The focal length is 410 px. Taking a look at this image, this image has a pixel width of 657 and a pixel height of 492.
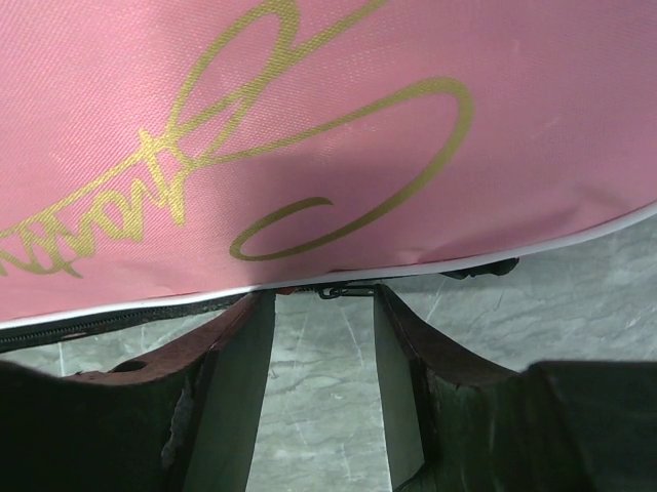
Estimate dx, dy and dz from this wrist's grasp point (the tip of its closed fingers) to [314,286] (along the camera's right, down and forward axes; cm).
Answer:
(-0.3, -0.3, 0.2)

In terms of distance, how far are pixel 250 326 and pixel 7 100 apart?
7.4 centimetres

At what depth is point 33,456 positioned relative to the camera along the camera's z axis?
3.8 centimetres

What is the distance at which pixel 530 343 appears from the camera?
172 mm

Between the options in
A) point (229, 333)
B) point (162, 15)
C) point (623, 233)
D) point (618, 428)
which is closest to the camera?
point (618, 428)

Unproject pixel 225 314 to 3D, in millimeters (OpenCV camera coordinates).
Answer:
(-31, 20, 112)

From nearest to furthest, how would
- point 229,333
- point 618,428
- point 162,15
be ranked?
point 618,428
point 162,15
point 229,333

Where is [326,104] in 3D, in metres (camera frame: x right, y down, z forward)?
(-0.002, -0.029, 0.085)

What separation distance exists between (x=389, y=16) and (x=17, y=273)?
0.120 metres

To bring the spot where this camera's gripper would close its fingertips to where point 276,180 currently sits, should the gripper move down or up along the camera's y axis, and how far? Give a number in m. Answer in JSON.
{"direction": "up", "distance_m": 0.033}

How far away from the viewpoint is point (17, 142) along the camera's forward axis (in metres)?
0.088

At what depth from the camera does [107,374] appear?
69 mm

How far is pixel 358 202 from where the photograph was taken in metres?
0.099

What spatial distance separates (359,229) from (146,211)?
53 millimetres

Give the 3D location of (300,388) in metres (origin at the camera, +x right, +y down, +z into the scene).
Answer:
(-0.017, 0.068, 0.187)

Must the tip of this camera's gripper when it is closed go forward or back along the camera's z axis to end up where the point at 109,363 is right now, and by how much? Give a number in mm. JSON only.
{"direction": "forward", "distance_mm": 29}

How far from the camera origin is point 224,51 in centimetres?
7.8

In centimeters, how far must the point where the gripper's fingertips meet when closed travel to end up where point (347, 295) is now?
1.2

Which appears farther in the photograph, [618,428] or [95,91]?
[95,91]

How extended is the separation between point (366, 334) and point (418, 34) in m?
0.120

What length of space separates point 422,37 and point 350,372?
143mm

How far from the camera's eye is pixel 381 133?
0.289 feet

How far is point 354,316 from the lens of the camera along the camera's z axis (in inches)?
6.43

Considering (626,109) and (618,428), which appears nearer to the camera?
(618,428)

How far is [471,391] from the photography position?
0.041m

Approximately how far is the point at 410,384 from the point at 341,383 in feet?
0.399
